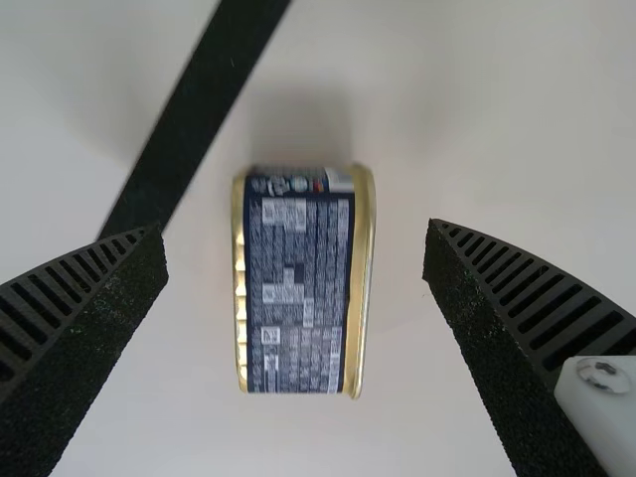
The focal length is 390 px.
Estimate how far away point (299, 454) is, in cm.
21.7
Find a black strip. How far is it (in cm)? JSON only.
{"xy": [241, 25], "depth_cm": 14.4}
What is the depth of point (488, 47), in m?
0.16
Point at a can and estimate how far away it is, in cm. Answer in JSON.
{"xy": [303, 223], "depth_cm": 13.4}
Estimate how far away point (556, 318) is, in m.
0.07
